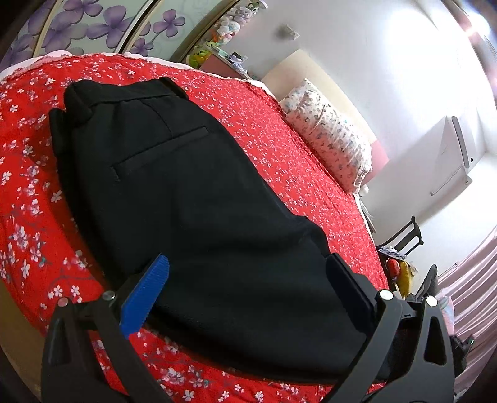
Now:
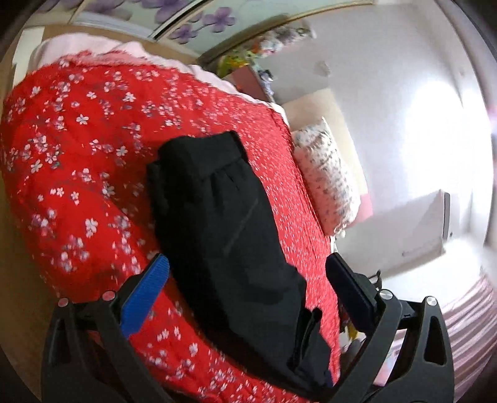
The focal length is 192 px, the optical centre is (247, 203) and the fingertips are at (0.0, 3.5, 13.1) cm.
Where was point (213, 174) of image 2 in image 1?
[119, 102]
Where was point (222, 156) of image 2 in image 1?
[139, 91]
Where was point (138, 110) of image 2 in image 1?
[57, 87]
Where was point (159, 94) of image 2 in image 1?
[79, 71]
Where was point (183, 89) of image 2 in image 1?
[109, 65]
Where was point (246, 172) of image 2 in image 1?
[178, 101]
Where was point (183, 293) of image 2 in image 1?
[83, 235]
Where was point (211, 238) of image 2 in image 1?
[95, 155]
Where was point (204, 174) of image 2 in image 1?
[100, 100]
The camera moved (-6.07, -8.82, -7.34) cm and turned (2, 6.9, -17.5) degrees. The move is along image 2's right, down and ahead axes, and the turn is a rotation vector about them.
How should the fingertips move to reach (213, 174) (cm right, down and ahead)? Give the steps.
In image 1: (119, 102)
Lens distortion: too large to triangulate
Depth ≈ 18.8 cm
Right of the camera = (x − centre x) × depth / focal length = (213 − 247) × 18.8 / 192 = -3.3 cm
Down from the camera = (y − centre y) × depth / focal length = (174 − 203) × 18.8 / 192 = -2.8 cm
From the fingertips = (right, down, depth) − fingertips = (-3.3, -2.8, 18.8) − (0.0, 3.5, 13.1) = (-3.3, -6.3, 5.7) cm
Would closing now pinch that exact spot? no
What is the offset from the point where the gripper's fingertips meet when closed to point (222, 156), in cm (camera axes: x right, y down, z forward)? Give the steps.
In image 1: (139, 91)
Lens distortion: too large to triangulate
Depth ≈ 21.7 cm
Right of the camera = (x − centre x) × depth / focal length = (222 − 247) × 21.7 / 192 = -2.8 cm
Down from the camera = (y − centre y) × depth / focal length = (156 − 203) × 21.7 / 192 = -5.3 cm
From the fingertips = (right, down, depth) − fingertips = (-2.8, -5.3, 21.7) − (0.0, 3.5, 13.1) = (-2.8, -8.8, 8.6) cm
Would closing now pinch that exact spot? no
